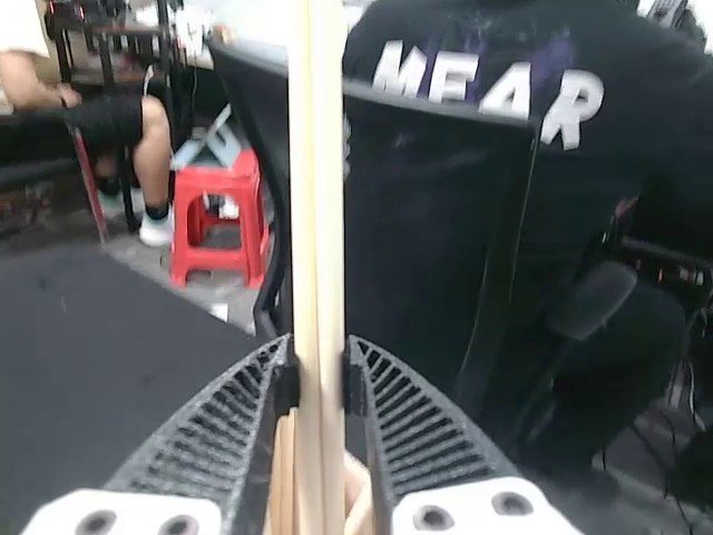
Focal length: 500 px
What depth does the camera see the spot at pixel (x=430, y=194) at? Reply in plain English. 0.572 m from the camera.
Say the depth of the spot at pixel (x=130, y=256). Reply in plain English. I'd estimate 1.759 m.
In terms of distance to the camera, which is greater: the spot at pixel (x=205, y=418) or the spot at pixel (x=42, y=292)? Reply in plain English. That would be the spot at pixel (x=42, y=292).
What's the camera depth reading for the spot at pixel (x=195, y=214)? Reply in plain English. The spot at pixel (x=195, y=214) sits about 1.666 m away.
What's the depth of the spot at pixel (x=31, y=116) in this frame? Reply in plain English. Looks like 1.443 m.
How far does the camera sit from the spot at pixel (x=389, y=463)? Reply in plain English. The spot at pixel (x=389, y=463) sits about 0.090 m away.
